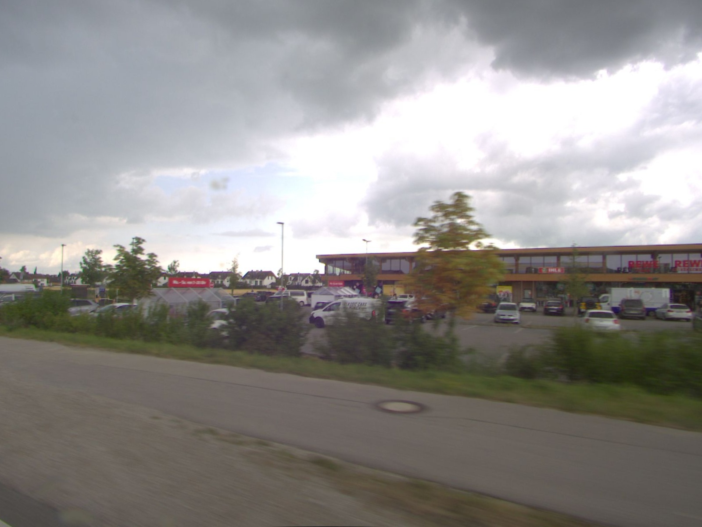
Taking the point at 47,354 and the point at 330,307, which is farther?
the point at 330,307

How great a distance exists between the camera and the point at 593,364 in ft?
30.1

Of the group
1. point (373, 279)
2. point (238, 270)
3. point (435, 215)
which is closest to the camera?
point (435, 215)

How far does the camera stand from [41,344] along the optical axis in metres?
10.9

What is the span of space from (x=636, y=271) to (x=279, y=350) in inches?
2479

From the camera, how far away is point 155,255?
19.4 m

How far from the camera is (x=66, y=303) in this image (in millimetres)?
19126

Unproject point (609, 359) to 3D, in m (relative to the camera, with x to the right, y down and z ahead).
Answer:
(5.33, 1.92, 9.26)

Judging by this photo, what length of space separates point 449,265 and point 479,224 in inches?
74.2

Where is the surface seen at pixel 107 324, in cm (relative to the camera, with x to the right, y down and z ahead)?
(-973, 233, 1656)

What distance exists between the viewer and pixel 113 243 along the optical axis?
18770 millimetres

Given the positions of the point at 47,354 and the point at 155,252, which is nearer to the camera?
the point at 47,354

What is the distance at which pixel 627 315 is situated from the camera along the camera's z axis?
38729 millimetres

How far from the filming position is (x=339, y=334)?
10.8 meters

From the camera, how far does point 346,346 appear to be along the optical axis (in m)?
10.4

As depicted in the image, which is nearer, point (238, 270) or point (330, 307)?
point (330, 307)

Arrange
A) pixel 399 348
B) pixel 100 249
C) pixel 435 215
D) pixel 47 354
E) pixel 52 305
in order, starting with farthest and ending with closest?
1. pixel 100 249
2. pixel 52 305
3. pixel 435 215
4. pixel 399 348
5. pixel 47 354

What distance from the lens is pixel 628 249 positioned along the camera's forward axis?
2397 inches

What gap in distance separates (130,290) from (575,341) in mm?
17251

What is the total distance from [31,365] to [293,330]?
7499mm

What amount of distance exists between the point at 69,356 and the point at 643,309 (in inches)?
1669

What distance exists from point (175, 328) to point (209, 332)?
189 cm

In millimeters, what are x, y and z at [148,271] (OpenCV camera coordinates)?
(-9201, 344, 19059)
